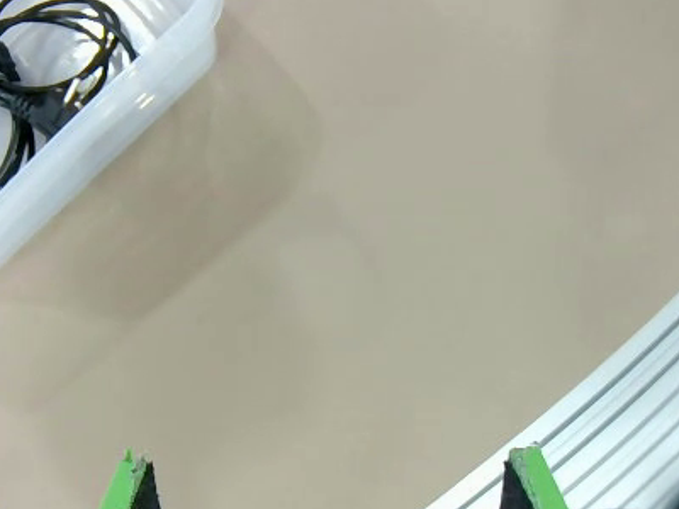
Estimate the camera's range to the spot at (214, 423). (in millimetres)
433 millimetres.
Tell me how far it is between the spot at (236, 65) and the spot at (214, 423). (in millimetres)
270 millimetres.
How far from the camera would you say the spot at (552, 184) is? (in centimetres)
44.7 centimetres.
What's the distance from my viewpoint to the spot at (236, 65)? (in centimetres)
45.4 centimetres.
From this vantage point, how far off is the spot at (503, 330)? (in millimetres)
439 millimetres.
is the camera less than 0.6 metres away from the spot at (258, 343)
Yes.
